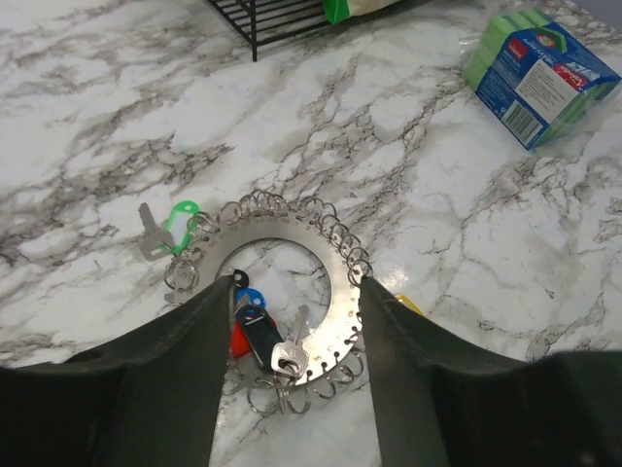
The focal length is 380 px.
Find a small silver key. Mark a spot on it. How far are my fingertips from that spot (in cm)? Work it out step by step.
Where the fingertips would meet: at (297, 286), depth ≈ 14.9 cm
Small silver key: at (290, 359), depth ≈ 25.6 cm
Ahead = object depth - fingertip depth = 25.6 - 14.9 = 10.7 cm
Right of the fingertips ≈ -0.9 cm
Down from the fingertips ≈ 6.3 cm
Total distance = √(ahead² + right² + down²) = √(10.7² + (-0.9)² + 6.3²) = 12.4 cm
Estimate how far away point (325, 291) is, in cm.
29.3
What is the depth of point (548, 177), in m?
0.374
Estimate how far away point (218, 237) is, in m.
0.303
